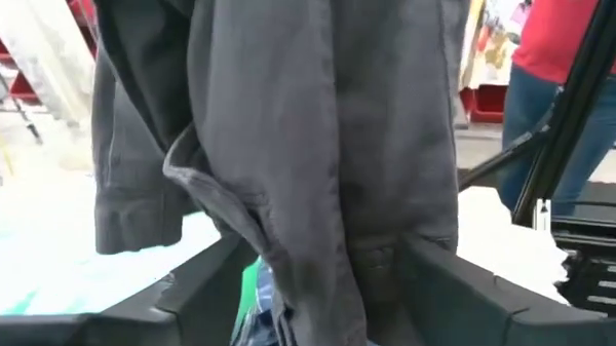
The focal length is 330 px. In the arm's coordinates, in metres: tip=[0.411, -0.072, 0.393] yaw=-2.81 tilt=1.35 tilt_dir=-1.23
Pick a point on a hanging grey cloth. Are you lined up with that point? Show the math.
Hanging grey cloth: pixel (319, 154)
Spot straight below the gripper: (321, 246)
Gap right in the picture ≈ 0.000 m
Gap up in the picture ≈ 0.003 m
Picture right, in the arm's axes = (cos(yaw), sin(yaw)) = (cos(-2.81), sin(-2.81)) = (-0.946, -0.326)
Picture up, in the arm's axes = (-sin(yaw), cos(yaw)) = (0.326, -0.946)
Move = gap right * picture right + gap up * picture up = 0.000 * (-0.946, -0.326) + 0.003 * (0.326, -0.946) = (0.001, -0.003) m
New position = tip + move = (0.411, -0.072) + (0.001, -0.003) = (0.412, -0.075) m
Length of the move = sqrt(0.001^2 + (-0.003)^2) = 0.003 m
Lined up (within 0.02 m)? 0.003 < 0.02, so yes
